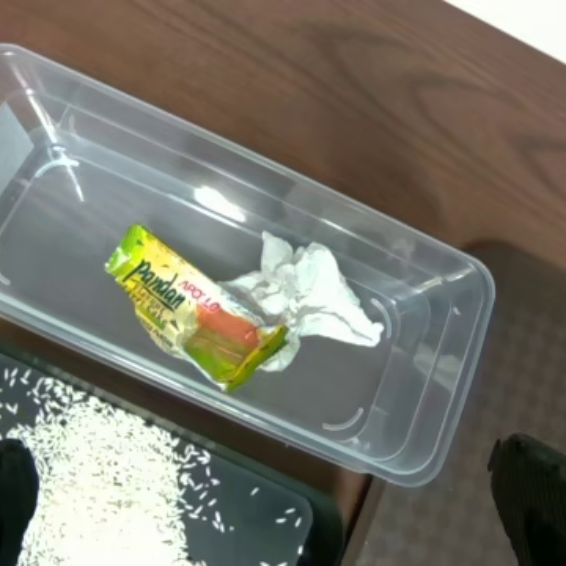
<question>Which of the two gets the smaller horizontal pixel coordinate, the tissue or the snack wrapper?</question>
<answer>the snack wrapper</answer>
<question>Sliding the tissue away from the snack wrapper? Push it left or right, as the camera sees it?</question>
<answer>right</answer>
